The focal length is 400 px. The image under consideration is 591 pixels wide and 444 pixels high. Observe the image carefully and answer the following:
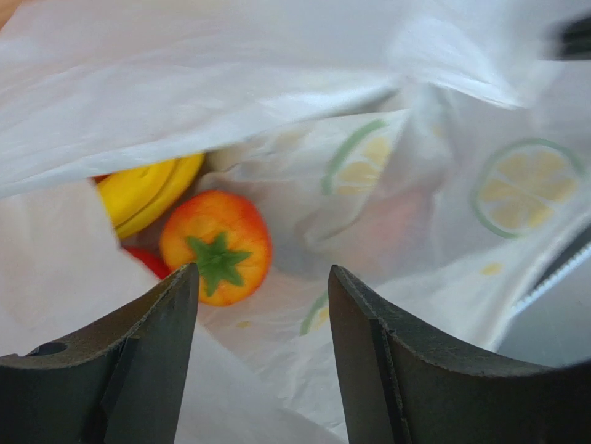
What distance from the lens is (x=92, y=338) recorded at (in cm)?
7.8

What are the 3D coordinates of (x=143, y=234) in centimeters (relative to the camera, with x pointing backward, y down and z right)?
(-27.4, 0.9, -10.7)

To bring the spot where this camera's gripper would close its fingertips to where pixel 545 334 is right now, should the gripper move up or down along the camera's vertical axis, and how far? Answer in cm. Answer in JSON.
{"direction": "down", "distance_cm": 11.6}

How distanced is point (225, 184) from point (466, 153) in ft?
0.567

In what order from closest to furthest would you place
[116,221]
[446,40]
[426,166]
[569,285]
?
[446,40]
[116,221]
[426,166]
[569,285]

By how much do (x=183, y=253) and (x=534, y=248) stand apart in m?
0.232

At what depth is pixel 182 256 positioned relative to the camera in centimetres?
25.7

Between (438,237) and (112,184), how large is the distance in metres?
0.229

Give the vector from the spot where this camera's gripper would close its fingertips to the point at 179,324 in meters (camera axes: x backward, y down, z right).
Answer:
(0.033, 0.010, -0.022)

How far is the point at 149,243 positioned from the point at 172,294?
0.179m

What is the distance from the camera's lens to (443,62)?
204 millimetres

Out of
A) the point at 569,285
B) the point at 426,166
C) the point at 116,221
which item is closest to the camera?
the point at 116,221

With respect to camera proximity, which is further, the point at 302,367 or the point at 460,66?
the point at 302,367

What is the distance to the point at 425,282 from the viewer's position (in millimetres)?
299

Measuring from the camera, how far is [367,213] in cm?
31.4

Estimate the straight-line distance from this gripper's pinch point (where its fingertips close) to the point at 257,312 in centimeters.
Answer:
17.4

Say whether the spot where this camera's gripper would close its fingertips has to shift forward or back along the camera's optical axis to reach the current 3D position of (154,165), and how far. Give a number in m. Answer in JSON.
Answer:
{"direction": "forward", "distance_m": 0.104}

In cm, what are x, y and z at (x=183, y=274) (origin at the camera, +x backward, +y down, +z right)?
(-13.0, 1.8, -3.8)

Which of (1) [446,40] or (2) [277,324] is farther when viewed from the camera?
(2) [277,324]

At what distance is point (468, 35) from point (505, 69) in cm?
2.7

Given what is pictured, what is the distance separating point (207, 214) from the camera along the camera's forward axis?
25.7cm

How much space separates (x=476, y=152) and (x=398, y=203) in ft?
0.208

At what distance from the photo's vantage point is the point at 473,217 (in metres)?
0.289

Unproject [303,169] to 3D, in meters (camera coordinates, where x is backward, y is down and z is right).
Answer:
(-0.277, -0.036, 0.005)

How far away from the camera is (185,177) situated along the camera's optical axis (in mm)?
270

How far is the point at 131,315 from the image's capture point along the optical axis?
9.3 centimetres

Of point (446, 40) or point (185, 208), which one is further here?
point (185, 208)
